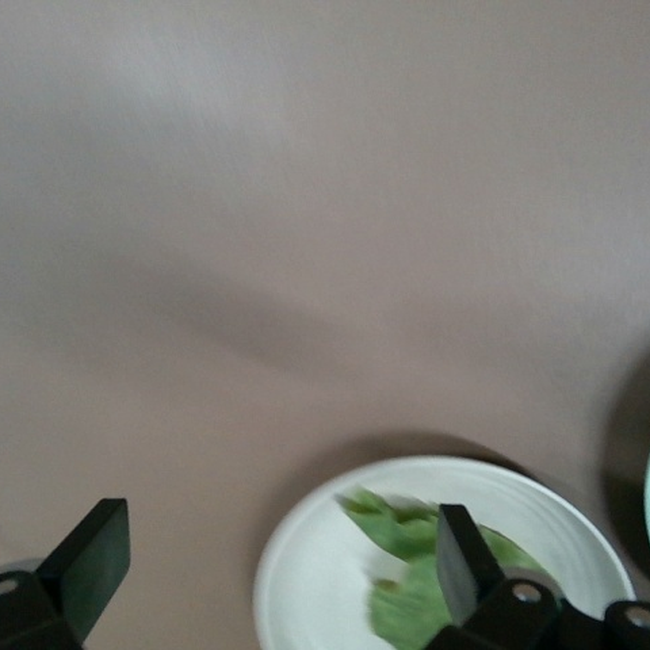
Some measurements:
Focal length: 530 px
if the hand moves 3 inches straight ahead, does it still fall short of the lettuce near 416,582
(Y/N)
Y
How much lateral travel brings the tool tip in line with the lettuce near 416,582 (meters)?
Lining my fingers up with the lettuce near 416,582 takes a sideways move of 0.06 meters right.
